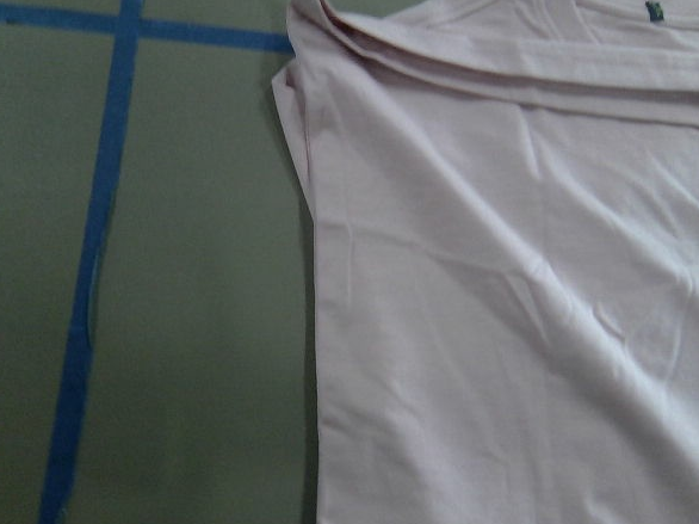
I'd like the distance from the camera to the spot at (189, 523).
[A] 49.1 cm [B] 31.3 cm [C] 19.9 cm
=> [C] 19.9 cm
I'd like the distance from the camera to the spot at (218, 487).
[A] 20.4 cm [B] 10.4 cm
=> [A] 20.4 cm
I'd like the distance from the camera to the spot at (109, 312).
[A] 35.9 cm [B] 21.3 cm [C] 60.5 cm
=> [B] 21.3 cm
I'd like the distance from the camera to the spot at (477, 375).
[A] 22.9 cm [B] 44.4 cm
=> [A] 22.9 cm
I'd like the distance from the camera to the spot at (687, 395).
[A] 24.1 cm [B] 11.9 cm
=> [A] 24.1 cm
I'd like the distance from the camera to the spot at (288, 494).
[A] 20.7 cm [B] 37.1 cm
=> [A] 20.7 cm
